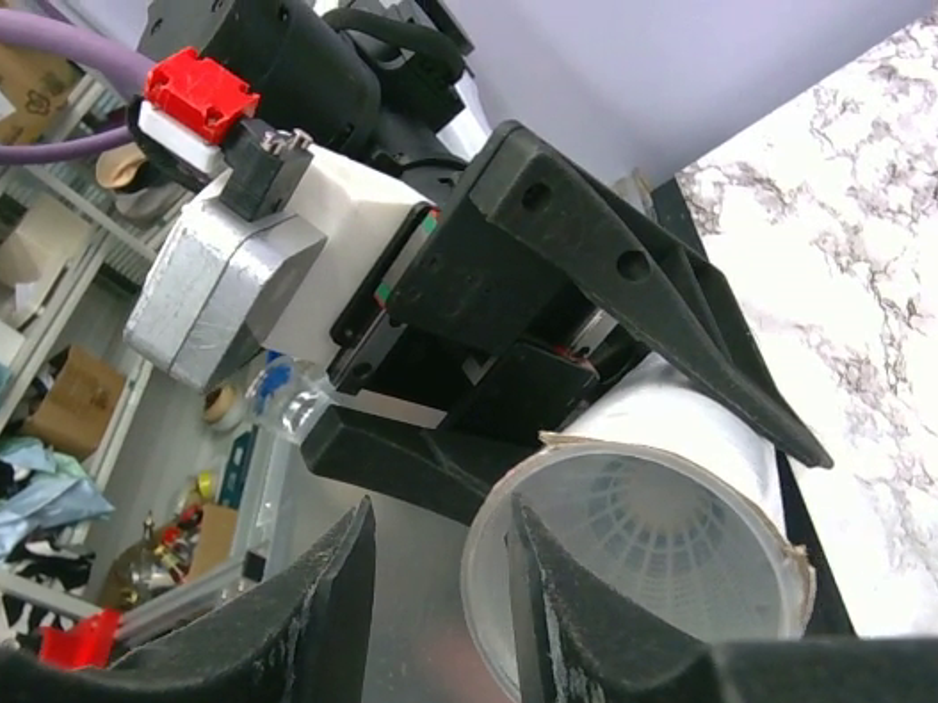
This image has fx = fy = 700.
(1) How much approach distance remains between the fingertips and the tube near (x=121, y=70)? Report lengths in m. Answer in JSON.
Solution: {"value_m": 0.083}
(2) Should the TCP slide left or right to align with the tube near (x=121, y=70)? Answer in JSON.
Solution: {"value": "left"}
